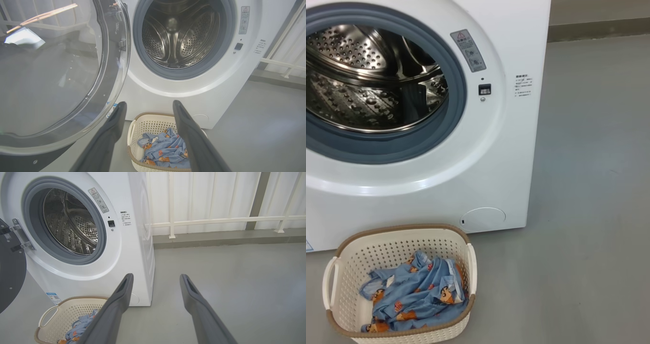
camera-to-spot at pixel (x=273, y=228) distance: 1186 mm
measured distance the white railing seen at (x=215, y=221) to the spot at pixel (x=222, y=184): 325 mm
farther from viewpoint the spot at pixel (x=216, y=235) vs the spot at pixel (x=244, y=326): The spot at pixel (x=216, y=235)
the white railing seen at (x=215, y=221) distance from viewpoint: 1157 mm
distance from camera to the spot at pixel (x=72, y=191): 368 mm
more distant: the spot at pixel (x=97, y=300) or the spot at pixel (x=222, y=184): The spot at pixel (x=222, y=184)
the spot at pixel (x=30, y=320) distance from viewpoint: 623 mm
